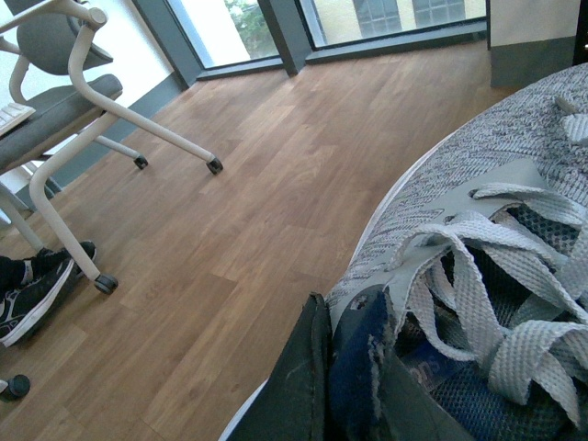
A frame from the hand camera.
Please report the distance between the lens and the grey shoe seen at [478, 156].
About 0.139 m.
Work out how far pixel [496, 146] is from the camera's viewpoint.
About 0.138 m.
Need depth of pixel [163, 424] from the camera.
About 0.683 m.
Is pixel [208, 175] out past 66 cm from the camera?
Yes.
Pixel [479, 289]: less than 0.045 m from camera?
No.
